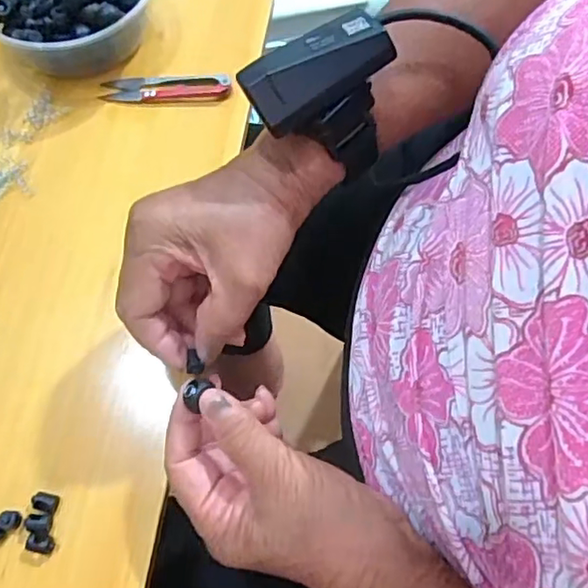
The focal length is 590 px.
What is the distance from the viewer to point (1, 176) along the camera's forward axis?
40.9 cm

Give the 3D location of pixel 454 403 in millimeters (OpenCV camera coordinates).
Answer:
(66, 45, 253)

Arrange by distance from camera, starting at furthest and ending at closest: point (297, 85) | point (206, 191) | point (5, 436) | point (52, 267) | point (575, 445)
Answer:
1. point (52, 267)
2. point (5, 436)
3. point (206, 191)
4. point (297, 85)
5. point (575, 445)

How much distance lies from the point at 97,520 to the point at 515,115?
0.981ft

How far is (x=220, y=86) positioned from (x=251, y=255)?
0.204m

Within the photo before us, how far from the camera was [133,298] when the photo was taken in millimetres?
288

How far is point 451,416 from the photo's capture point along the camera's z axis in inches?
10.05

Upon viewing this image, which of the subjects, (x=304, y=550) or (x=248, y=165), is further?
(x=248, y=165)

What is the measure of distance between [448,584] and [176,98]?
0.360m

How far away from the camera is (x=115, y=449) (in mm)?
354

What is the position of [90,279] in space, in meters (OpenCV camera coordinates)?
(-0.139, -0.011, 0.391)

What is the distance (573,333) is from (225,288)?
160 mm

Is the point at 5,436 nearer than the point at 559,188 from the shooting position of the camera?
No

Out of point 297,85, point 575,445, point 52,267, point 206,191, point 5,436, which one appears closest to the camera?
point 575,445

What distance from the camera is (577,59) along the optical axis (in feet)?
0.640

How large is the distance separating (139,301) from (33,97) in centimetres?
24.6

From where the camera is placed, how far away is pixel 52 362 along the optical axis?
14.57 inches

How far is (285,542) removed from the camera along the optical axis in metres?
0.275

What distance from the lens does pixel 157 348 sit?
306mm

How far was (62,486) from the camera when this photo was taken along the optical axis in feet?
1.124

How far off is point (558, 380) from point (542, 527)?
0.156 ft

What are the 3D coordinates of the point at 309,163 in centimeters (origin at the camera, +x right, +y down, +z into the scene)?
(0.7, -6.9, 30.2)

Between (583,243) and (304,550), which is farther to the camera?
(304,550)
